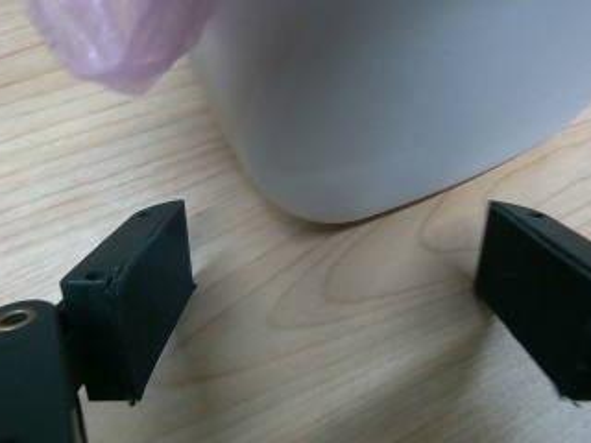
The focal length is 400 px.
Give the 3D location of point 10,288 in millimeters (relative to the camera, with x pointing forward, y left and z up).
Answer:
(107, 75, -18)

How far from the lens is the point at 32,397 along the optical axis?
4.8 cm

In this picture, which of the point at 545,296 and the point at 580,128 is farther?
the point at 580,128

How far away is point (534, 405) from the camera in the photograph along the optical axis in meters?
0.091

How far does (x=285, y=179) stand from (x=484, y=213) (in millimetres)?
60

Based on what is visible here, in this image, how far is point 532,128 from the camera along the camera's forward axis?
103 mm

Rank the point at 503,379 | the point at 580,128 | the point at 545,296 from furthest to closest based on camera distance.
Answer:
the point at 580,128
the point at 503,379
the point at 545,296

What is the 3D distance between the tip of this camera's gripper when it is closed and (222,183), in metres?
0.039

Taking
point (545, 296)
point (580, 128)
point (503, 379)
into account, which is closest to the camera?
point (545, 296)

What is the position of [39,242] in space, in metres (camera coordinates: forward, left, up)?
(0.112, 0.071, -0.006)

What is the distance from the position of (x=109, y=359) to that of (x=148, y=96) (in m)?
0.097

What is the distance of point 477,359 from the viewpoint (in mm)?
96

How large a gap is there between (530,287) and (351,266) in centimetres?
4.4

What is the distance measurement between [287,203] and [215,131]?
0.134 feet

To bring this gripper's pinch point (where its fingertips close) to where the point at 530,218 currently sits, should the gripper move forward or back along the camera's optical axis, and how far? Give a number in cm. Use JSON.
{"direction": "back", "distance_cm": 3.4}

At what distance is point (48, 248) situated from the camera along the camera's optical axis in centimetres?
11.2

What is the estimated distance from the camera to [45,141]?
128 mm

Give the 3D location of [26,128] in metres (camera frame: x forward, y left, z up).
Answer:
(0.130, 0.087, 0.030)

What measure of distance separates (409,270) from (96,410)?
0.269ft

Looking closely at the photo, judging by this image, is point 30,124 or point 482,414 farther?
point 30,124

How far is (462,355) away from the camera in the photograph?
9.7 centimetres

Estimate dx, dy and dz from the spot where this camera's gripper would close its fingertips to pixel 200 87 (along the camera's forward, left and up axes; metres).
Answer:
(0.023, 0.044, 0.053)

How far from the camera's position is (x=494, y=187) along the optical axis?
117mm

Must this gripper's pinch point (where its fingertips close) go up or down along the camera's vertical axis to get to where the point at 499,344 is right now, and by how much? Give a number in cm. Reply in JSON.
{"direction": "down", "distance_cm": 2.3}

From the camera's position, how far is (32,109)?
0.438 feet

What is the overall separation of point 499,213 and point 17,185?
5.19 inches

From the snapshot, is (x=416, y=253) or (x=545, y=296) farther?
(x=416, y=253)
